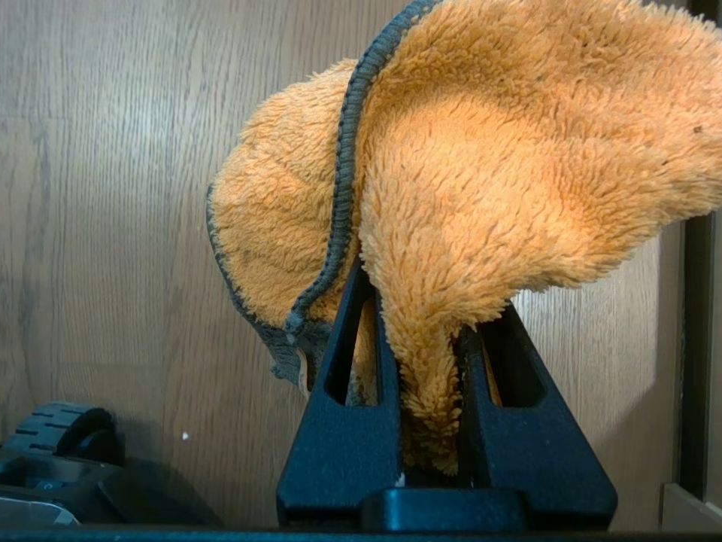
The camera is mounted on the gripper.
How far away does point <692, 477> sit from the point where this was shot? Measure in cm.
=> 54.8 centimetres
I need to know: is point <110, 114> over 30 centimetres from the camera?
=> yes
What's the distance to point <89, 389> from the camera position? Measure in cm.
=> 59.8 centimetres
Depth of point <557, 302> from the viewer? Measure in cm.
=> 58.7 centimetres
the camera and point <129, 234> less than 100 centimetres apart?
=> yes
